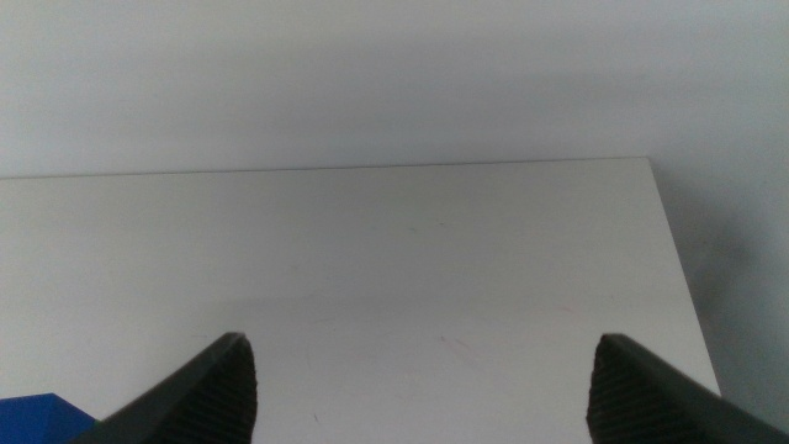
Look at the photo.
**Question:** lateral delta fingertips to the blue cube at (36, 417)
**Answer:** 0.24 meters to the left.

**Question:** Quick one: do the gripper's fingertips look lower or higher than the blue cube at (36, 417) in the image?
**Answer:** Higher.

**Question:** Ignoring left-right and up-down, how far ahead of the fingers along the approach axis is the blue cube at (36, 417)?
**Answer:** 0.20 meters.

